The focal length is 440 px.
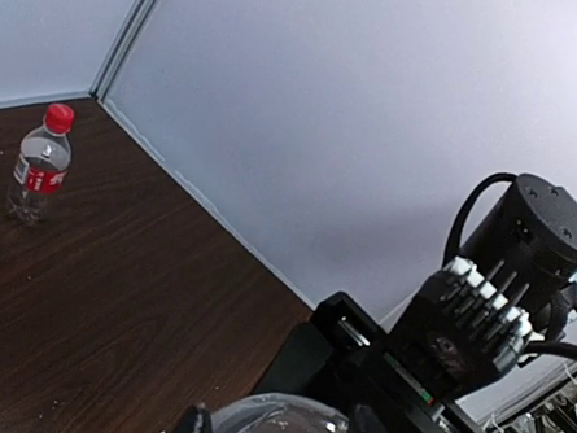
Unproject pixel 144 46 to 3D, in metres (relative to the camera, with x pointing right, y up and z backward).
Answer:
(-0.276, 0.327, -0.764)

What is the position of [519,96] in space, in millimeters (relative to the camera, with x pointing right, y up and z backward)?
(342, 174, -566)

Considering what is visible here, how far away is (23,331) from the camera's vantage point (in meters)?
0.378

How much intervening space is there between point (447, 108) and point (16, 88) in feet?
2.283

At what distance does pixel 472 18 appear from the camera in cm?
55.9

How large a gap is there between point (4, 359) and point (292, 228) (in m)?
0.512

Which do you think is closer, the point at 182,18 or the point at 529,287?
the point at 529,287

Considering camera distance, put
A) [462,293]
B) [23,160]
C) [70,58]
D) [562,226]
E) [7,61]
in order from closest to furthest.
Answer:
[462,293]
[562,226]
[23,160]
[7,61]
[70,58]

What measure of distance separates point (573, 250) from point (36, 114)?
732mm

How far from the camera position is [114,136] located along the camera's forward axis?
72.4 cm

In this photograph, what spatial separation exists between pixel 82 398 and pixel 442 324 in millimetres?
382

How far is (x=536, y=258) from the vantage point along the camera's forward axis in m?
0.179

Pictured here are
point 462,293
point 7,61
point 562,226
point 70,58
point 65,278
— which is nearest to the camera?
point 462,293

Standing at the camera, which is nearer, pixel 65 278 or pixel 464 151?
pixel 65 278

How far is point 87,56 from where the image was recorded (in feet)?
2.352

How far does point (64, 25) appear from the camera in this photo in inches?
23.90

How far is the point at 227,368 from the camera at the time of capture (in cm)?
51.8

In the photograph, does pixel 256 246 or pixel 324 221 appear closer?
pixel 324 221

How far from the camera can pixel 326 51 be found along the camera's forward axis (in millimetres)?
652

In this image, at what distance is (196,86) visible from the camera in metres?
0.748

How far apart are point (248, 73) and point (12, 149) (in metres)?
0.400

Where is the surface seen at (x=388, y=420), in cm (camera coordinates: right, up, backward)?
(4.0, -8.1, -15.8)

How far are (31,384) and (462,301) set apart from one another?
39.7 centimetres
